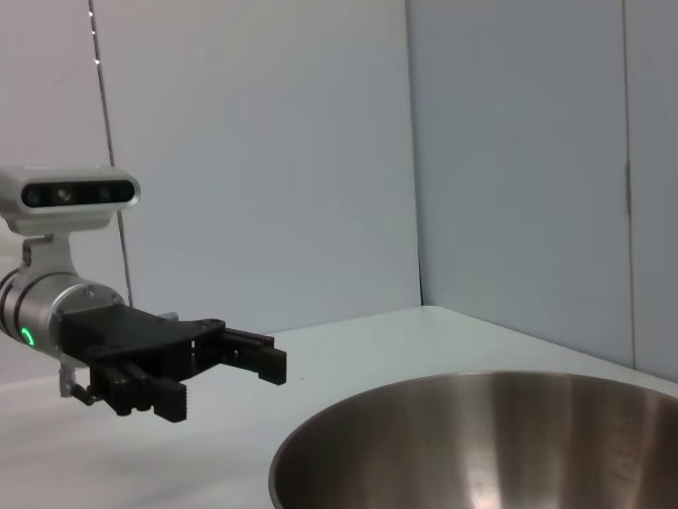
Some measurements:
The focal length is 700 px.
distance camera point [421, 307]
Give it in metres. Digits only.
1.021
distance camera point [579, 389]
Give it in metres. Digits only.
0.404
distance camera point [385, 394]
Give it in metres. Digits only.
0.418
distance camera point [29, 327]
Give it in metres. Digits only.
0.455
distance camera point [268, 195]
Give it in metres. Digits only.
0.914
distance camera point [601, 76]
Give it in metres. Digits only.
0.672
